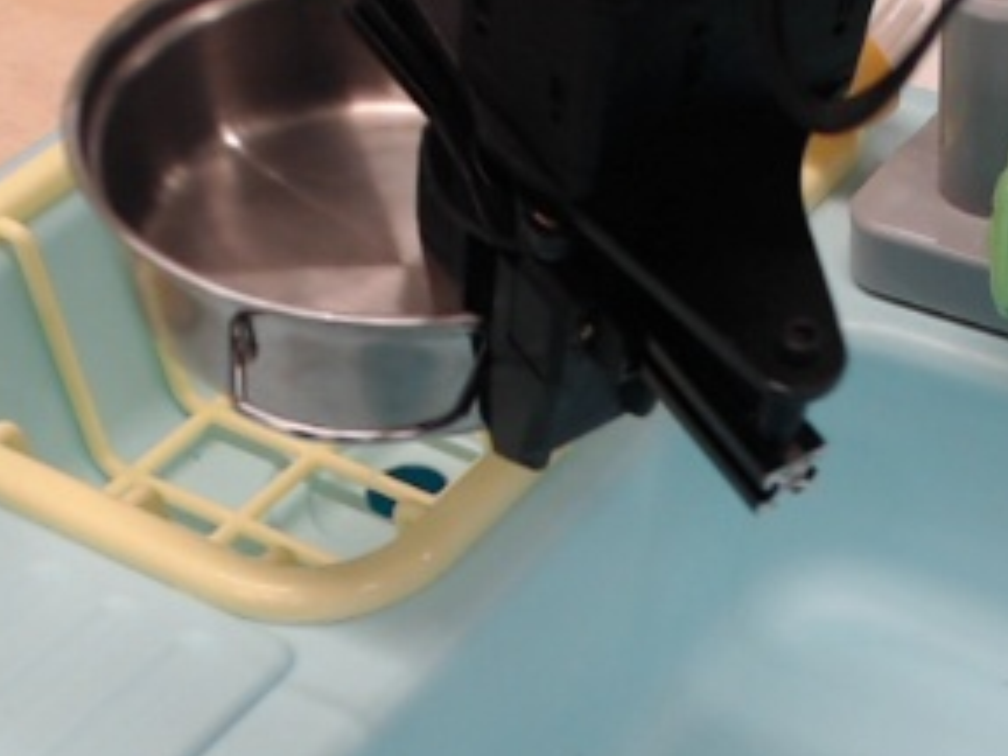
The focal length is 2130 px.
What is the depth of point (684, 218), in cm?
26.5
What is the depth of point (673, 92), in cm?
25.8
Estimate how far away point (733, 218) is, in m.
0.266
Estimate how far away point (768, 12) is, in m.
0.257
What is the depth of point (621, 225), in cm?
26.3
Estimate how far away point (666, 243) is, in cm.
26.2
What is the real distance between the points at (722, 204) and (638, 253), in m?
0.014
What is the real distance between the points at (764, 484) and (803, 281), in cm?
2.7
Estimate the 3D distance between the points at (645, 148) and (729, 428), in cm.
3.6
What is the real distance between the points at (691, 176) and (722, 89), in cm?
1.2
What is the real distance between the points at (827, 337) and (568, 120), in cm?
4.0
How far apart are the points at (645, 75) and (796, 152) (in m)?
0.029
